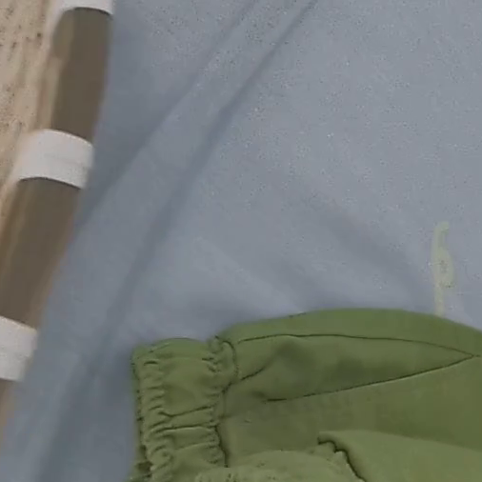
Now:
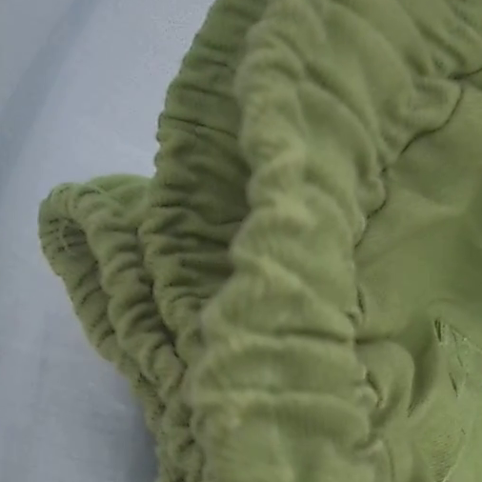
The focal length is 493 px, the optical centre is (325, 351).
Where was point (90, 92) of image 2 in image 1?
[201, 224]
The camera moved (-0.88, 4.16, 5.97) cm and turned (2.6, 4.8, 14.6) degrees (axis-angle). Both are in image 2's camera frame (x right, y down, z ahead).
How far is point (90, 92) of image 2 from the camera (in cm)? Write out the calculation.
In image 1: (201, 224)
Lens distortion: too large to triangulate
Estimated depth ≈ 10.9 cm
